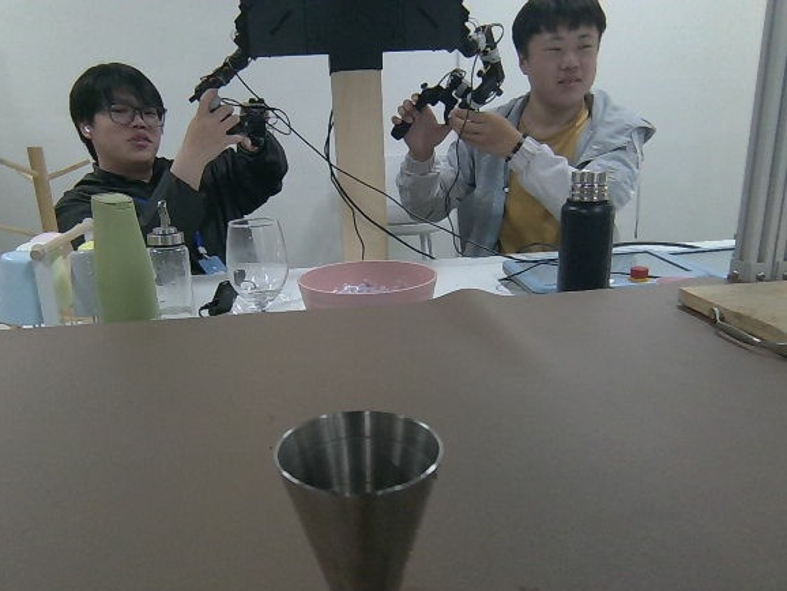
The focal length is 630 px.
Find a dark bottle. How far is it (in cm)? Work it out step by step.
Position in the image: (588, 210)
Edges: (561, 229), (611, 233)
Size in pixels = √((611 - 561)² + (233 - 229)²) = 50 px
True size ≈ 6.5 cm
Distance = focal length · true size / size in pixels = 630 · 6.5 / 50 = 81.9 cm
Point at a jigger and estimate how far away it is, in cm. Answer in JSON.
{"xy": [358, 469], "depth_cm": 19.6}
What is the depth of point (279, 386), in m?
0.52
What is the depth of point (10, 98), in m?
2.35
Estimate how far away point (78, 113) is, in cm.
137.2
